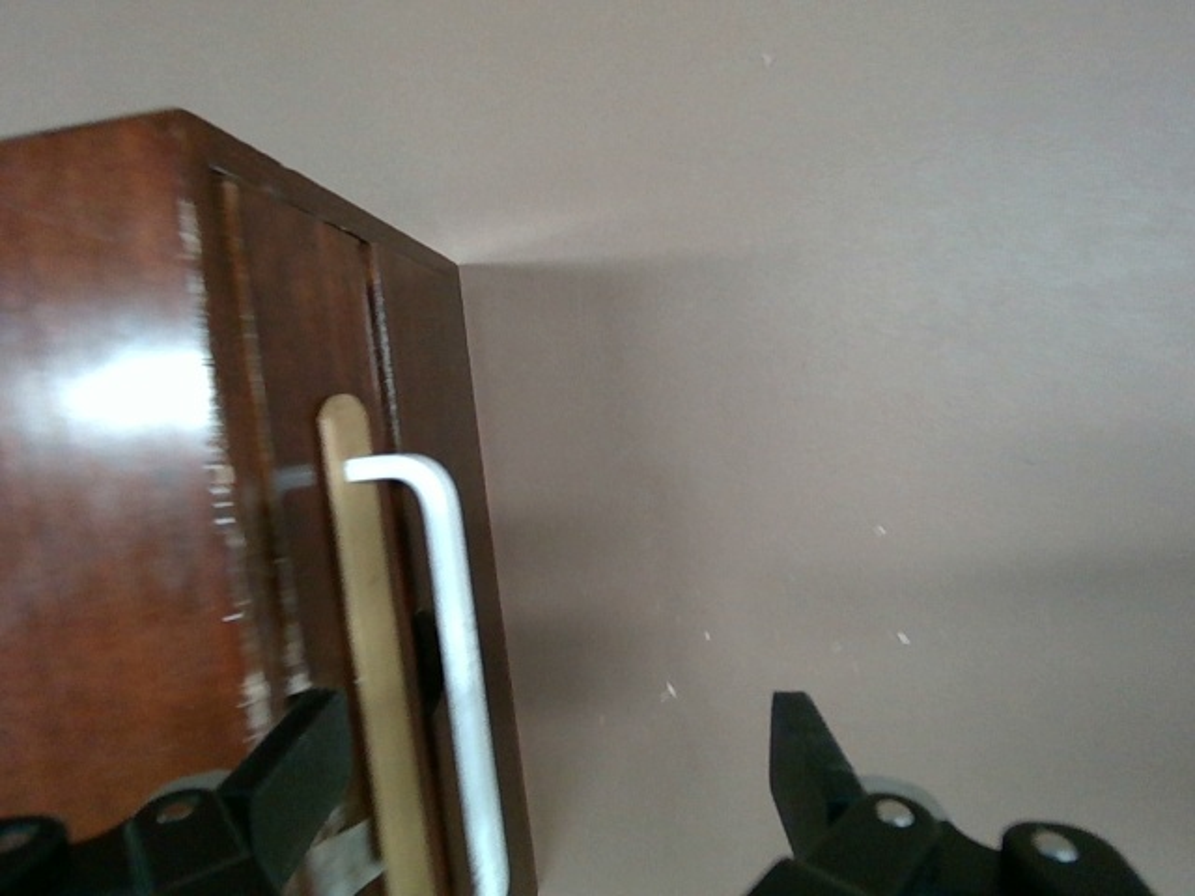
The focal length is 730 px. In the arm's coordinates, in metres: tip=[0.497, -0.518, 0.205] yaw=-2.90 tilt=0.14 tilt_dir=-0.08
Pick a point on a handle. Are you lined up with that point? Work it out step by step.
Handle: pixel (417, 471)
Spot straight below the gripper: (637, 557)
Error right in the picture ≈ -0.053 m
Error up in the picture ≈ 0.056 m
Picture right, in the arm's axes = (cos(yaw), sin(yaw)) = (cos(-2.90), sin(-2.90)) = (-0.971, -0.239)
Picture up, in the arm's axes = (-sin(yaw), cos(yaw)) = (0.239, -0.971)
Move = error right × picture right + error up × picture up = -0.053 × (-0.971, -0.239) + 0.056 × (0.239, -0.971) = (0.065, -0.042) m
New position = tip + move = (0.497, -0.518) + (0.065, -0.042) = (0.562, -0.560) m
Length of the move = √(0.065² + (-0.042)²) = 0.077 m
Lined up (within 0.02 m)? 0.077 ≥ 0.02, so no
